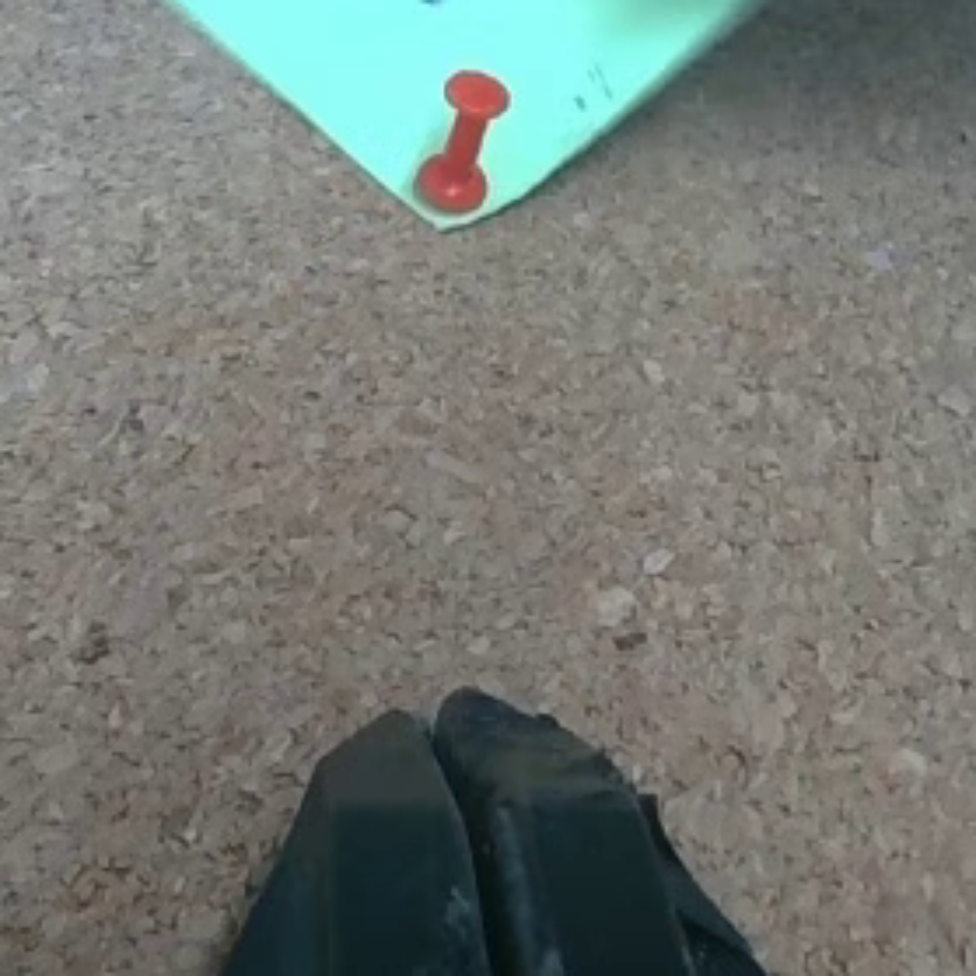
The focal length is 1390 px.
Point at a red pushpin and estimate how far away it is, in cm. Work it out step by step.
Location: (460, 138)
Edges: (442, 212), (487, 76)
Apparent span = sqrt((487 - 442)^2 + (212 - 76)^2) = 143 px
True span ≈ 1.4 cm
Distance from the camera = focal length * true span / apparent span = 1390 * 1.4 / 143 = 13.6 cm
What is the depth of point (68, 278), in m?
0.136
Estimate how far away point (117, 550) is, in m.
0.116
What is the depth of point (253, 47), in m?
0.162
